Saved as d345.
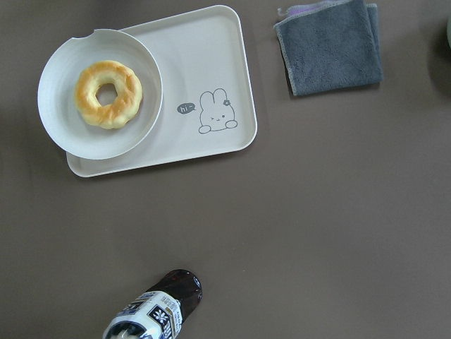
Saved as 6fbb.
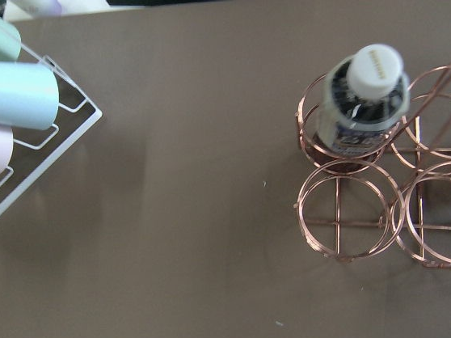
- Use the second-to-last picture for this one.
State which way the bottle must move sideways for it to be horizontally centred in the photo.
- Right.
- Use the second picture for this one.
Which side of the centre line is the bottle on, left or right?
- Right.
